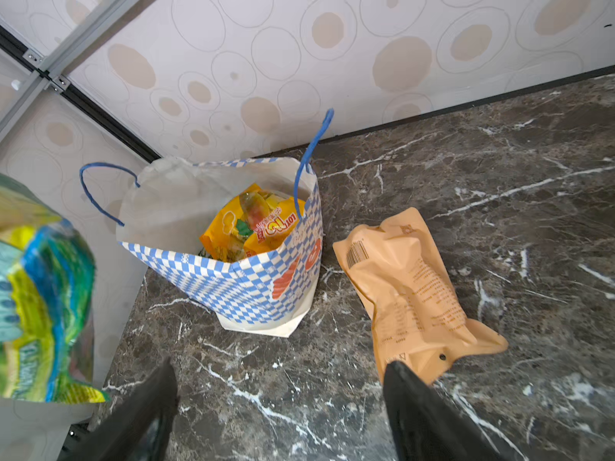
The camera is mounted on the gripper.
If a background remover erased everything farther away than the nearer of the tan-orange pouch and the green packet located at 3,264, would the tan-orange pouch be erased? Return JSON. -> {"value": "yes"}
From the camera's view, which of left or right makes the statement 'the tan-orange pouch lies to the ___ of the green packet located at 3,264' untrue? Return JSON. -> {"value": "left"}
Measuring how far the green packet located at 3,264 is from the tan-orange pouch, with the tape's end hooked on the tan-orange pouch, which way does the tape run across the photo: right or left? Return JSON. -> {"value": "left"}
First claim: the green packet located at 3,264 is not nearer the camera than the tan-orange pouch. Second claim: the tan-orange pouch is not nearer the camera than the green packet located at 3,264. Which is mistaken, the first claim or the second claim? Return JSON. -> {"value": "the first claim"}
